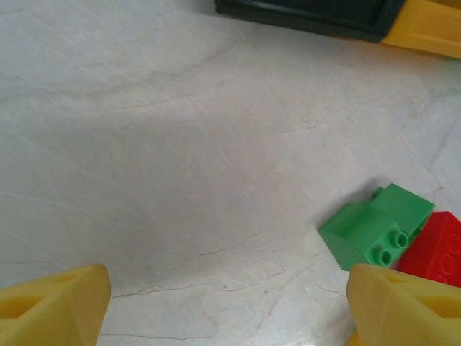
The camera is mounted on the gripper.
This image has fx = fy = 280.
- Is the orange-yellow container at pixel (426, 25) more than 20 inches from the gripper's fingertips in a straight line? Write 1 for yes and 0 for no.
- 0
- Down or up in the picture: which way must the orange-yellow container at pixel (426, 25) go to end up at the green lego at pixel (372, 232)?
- Down.
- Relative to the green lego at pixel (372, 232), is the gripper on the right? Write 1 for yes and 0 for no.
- 0
